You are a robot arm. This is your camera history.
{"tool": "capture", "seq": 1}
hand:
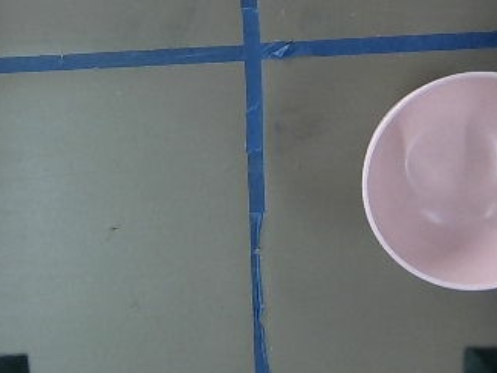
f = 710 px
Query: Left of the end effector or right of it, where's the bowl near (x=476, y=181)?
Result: right
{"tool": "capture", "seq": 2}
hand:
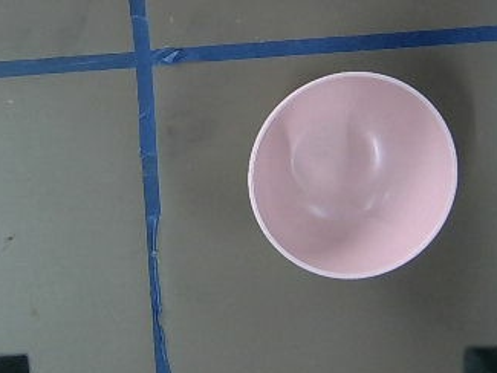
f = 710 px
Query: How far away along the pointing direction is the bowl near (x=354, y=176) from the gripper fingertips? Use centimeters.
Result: 28.7 centimetres
